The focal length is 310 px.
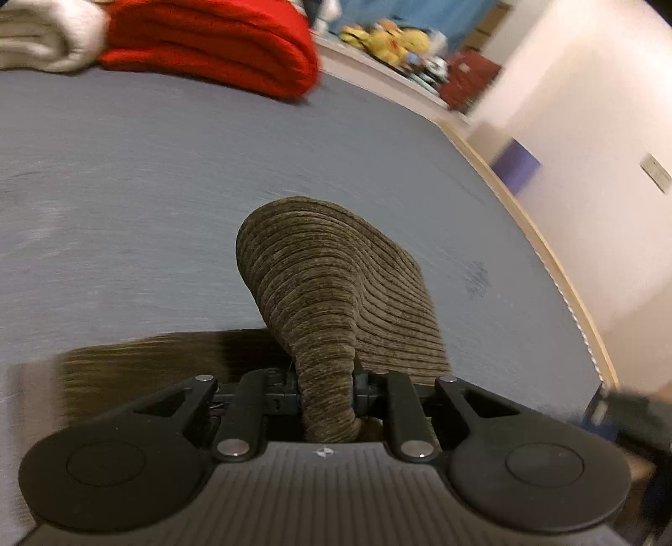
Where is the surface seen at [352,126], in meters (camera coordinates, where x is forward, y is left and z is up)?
(0.897, -0.070, 0.475)

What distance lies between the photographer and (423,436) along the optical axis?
0.068 m

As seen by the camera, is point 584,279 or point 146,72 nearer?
point 146,72

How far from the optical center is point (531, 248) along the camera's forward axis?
41.00 inches

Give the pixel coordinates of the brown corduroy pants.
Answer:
[336,286]

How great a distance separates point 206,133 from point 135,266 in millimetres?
356

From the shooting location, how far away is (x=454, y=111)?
1.492 meters

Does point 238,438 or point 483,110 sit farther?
point 483,110

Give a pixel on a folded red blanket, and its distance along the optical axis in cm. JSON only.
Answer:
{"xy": [209, 42], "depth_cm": 58.8}

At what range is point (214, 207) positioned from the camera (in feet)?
1.415

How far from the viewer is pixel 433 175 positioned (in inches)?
37.28

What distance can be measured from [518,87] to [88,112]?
2.026 metres

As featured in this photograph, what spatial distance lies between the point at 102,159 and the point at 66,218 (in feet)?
0.461

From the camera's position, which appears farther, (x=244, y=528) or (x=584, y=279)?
(x=584, y=279)

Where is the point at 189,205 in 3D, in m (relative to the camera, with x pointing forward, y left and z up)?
(0.410, 0.199, 0.106)

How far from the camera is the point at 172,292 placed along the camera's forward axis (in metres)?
0.322

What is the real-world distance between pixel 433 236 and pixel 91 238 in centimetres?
64.7

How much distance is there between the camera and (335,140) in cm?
76.8

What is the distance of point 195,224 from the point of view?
396mm
